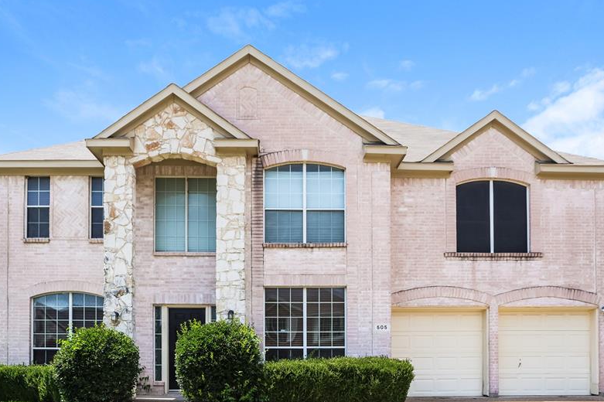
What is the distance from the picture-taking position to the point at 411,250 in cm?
1597

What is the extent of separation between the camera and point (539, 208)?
1641 centimetres

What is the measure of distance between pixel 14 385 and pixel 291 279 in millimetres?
6849

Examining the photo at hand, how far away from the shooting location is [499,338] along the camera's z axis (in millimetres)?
16181

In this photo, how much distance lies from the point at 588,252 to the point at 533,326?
2.45m

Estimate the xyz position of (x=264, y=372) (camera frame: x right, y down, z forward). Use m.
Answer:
(-0.79, 3.66, 12.88)

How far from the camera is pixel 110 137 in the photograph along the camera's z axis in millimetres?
14309

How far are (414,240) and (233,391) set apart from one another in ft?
20.7

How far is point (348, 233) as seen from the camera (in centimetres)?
1477

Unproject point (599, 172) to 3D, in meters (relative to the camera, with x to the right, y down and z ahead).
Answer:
(7.95, -0.75, 16.49)

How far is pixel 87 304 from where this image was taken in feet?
51.5

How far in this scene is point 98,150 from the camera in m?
14.4

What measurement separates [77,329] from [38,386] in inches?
66.2

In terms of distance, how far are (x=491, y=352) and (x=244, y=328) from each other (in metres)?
6.77

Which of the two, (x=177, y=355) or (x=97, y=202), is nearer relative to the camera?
(x=177, y=355)

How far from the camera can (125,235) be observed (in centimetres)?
1427

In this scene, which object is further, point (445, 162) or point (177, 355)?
point (445, 162)

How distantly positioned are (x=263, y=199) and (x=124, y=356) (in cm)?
484

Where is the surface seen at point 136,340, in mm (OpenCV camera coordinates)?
(-4079, 3438, 14810)

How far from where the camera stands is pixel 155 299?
15.0 meters
